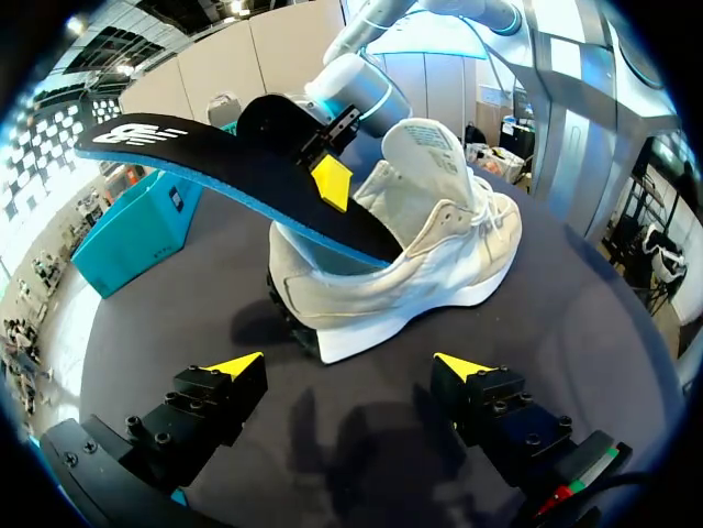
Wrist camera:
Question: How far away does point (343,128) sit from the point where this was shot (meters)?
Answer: 0.191

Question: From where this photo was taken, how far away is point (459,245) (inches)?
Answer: 6.6

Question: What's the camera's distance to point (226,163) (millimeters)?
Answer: 96

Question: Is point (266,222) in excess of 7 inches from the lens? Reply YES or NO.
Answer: YES.

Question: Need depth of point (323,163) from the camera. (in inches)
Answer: 6.2

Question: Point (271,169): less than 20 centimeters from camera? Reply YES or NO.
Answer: YES.

